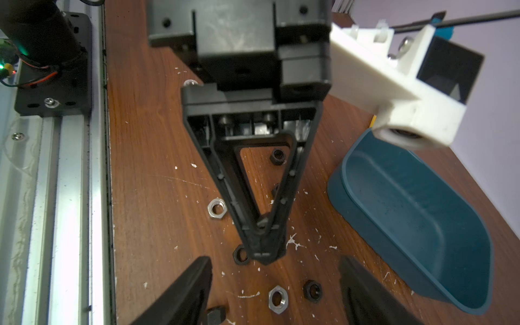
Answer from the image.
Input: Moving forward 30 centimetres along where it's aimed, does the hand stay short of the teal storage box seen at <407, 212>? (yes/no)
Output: No.
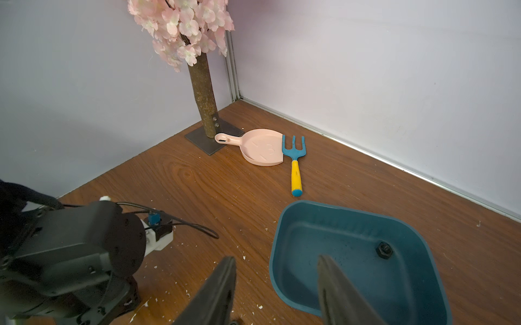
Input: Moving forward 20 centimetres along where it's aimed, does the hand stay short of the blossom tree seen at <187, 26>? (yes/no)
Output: Yes.
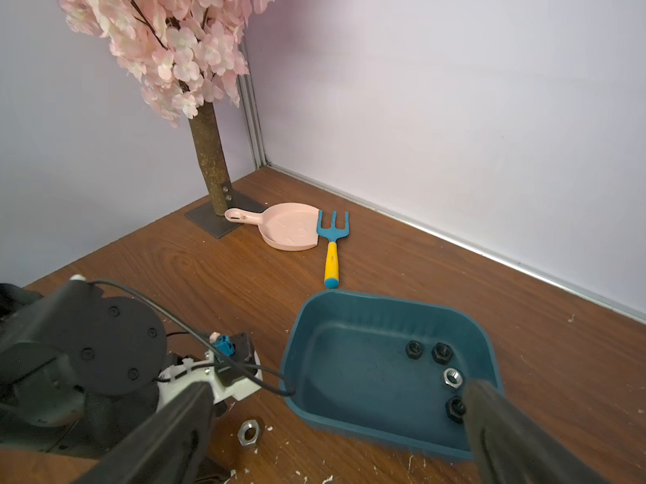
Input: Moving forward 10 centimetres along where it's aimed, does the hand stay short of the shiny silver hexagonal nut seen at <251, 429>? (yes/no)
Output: Yes.
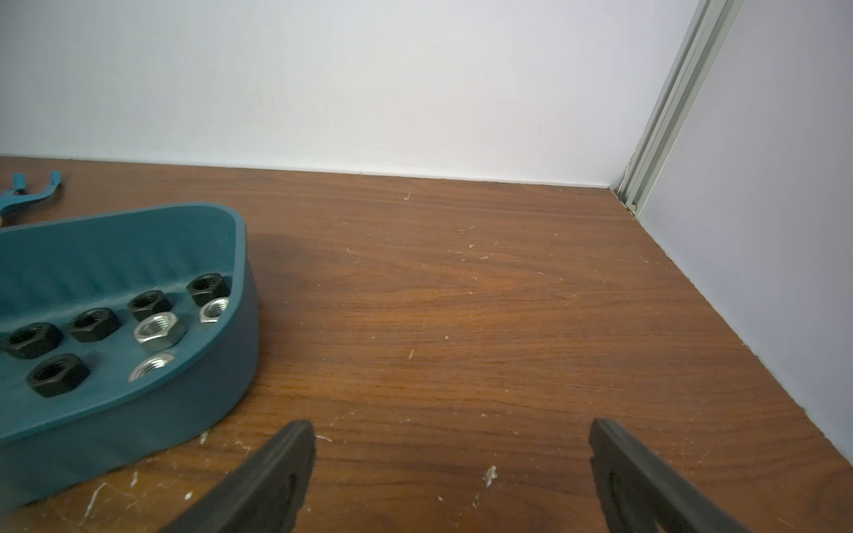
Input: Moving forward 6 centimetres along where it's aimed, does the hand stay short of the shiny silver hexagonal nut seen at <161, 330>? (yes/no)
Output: Yes.
